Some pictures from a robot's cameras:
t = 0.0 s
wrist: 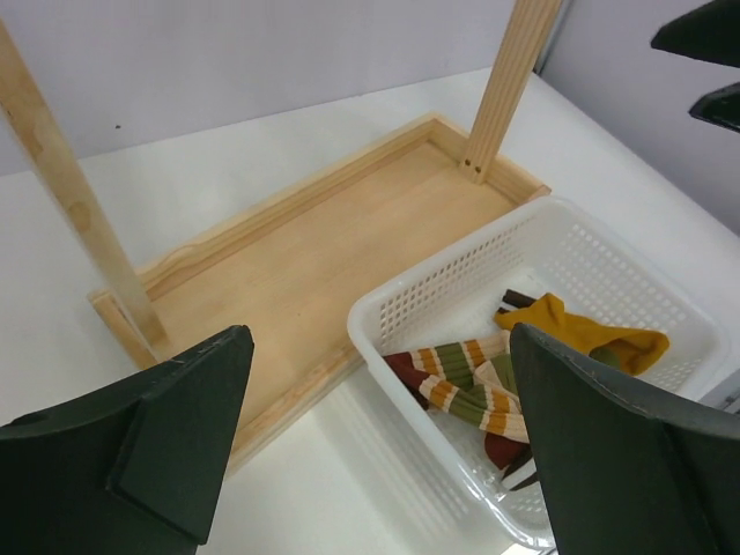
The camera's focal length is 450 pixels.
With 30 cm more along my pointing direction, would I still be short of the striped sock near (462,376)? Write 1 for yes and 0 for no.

0

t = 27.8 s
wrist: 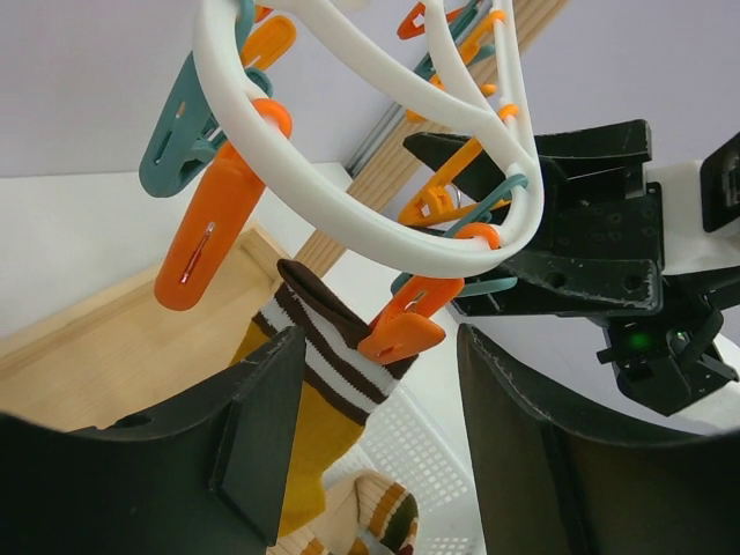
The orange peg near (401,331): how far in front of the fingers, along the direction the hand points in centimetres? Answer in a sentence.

That'd be 1.0 cm.

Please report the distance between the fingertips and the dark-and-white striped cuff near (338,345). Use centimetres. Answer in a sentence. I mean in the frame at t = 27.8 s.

I estimate 4.1 cm.

